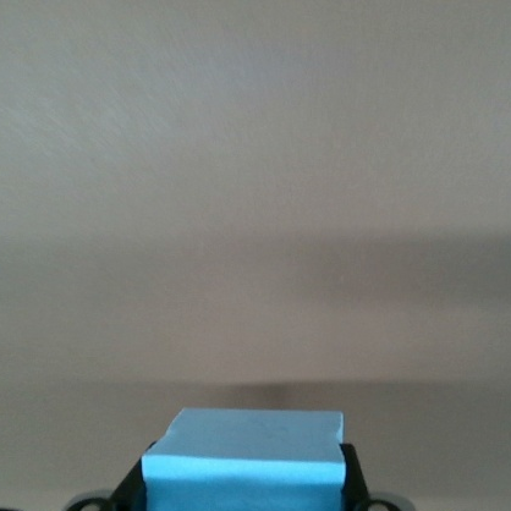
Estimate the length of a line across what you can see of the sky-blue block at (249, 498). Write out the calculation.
Physical size ≈ 5.3 cm
Edges: (148, 498), (340, 498)
Size in the image = 340 - 148 = 192 px
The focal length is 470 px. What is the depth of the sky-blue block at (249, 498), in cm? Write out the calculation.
Distance = focal length · physical size / size in the image = 470 · 5.3 / 192 = 13.0 cm
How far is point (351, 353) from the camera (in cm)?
22.3
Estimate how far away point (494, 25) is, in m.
0.19
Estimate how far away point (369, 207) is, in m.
0.21
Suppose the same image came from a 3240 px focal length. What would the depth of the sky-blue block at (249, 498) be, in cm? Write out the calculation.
Distance = focal length · physical size / size in the image = 3240 · 5.3 / 192 = 89.4 cm
